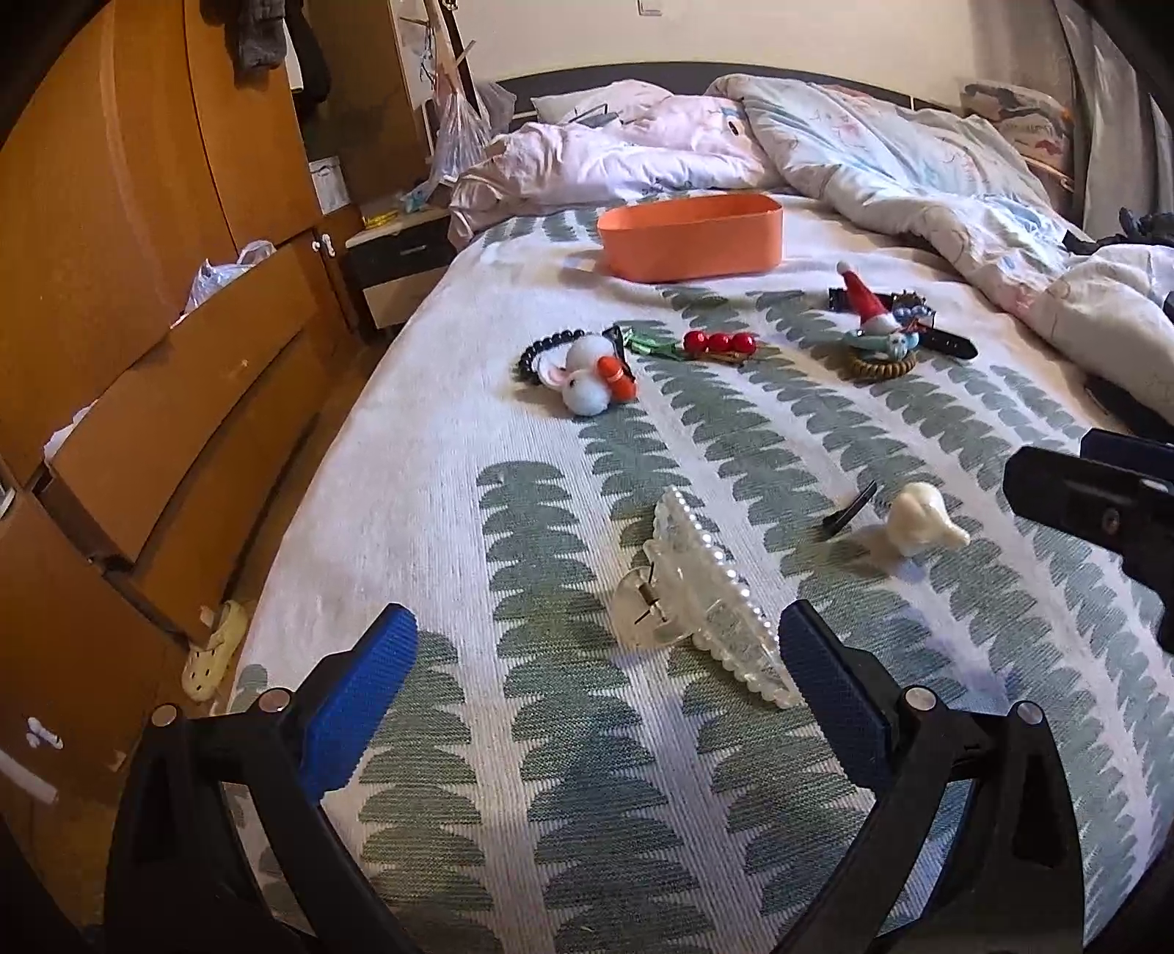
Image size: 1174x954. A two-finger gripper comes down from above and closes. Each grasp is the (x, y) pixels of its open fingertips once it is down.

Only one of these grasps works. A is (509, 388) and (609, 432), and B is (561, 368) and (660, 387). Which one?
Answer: B

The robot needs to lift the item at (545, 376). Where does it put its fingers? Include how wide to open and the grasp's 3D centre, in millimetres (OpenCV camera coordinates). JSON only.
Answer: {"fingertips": [[524, 392], [644, 379]], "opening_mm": 79, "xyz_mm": [-4, -60, 290]}

